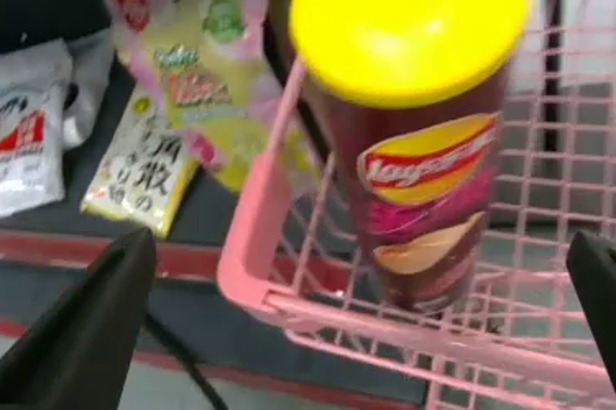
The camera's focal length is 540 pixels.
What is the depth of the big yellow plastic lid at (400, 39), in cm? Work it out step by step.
Real span ≈ 6.4 cm
Endpoints: (293, 39), (516, 39)
Span in pixels = 516 - 293 = 223 px
Distance from the camera = focal length · real span / span in pixels = 540 · 6.4 / 223 = 15.5 cm
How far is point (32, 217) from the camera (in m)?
0.65
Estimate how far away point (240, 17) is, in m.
0.37
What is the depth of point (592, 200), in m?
0.98
